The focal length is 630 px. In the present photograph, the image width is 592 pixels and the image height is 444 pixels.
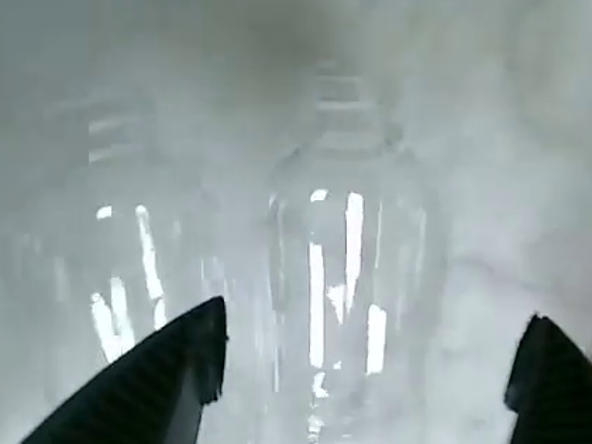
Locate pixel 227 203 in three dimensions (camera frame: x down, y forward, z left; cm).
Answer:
(-0.4, 15.4, 1.7)

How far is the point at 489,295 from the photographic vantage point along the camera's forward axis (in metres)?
0.170

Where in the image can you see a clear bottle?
(348,298)

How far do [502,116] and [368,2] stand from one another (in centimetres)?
4.3

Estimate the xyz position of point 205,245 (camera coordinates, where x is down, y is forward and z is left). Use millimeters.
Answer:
(6, 156, 22)

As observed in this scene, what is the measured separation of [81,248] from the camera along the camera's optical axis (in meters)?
0.154

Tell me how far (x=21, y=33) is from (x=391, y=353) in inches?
4.66

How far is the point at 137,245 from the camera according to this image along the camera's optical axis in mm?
154

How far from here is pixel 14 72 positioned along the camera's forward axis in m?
0.139

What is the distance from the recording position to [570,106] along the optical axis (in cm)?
15.8

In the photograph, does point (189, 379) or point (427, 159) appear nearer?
point (189, 379)

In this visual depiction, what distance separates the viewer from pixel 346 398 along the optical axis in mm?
174

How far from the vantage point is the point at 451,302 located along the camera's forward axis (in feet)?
0.556

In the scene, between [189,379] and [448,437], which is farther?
[448,437]

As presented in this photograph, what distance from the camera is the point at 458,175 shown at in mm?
159

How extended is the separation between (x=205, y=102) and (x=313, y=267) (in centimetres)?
4.9

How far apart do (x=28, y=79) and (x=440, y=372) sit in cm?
12.7
